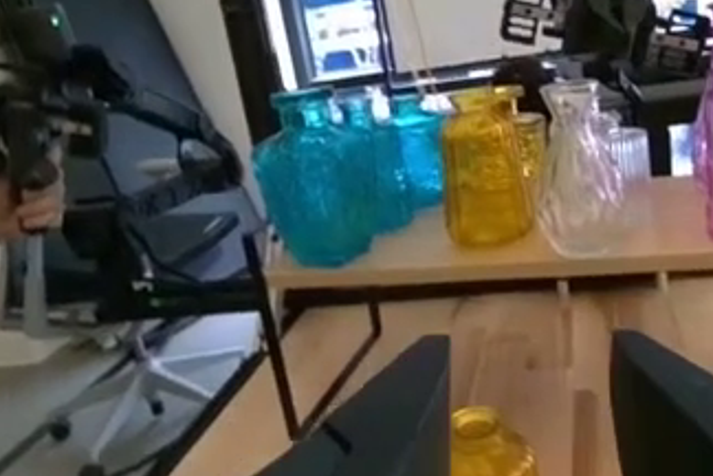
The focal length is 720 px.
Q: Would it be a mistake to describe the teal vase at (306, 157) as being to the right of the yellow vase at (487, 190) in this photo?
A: yes
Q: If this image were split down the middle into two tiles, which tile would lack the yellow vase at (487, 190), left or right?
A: left
